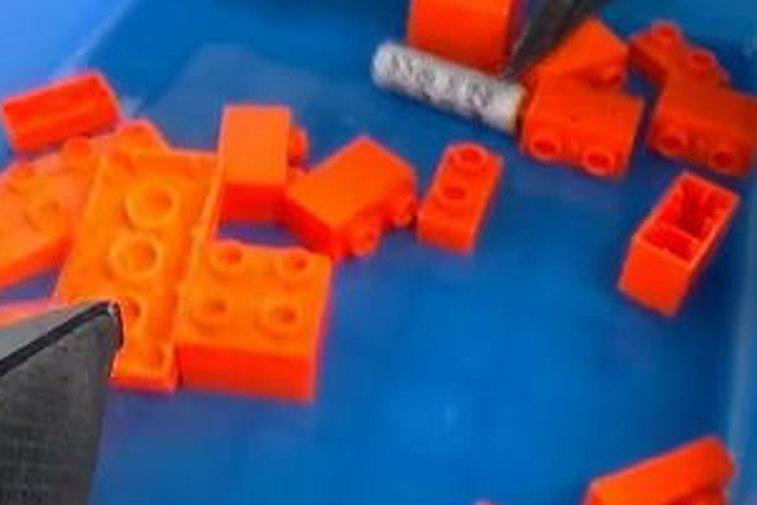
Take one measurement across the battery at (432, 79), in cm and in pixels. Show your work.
Actual size: about 4.6 cm
Opposite edges: (372, 58), (519, 111)
Size in pixels = sqrt((519 - 372)^2 + (111 - 58)^2) = 156 px
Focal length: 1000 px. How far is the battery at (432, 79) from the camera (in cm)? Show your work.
Depth = focal length * actual size / size in pixels = 1000 * 4.6 / 156 = 29.5 cm
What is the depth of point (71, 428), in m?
0.087
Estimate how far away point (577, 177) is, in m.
0.271
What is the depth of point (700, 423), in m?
0.219
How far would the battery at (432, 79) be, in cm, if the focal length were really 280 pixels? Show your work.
Depth = focal length * actual size / size in pixels = 280 * 4.6 / 156 = 8.3 cm
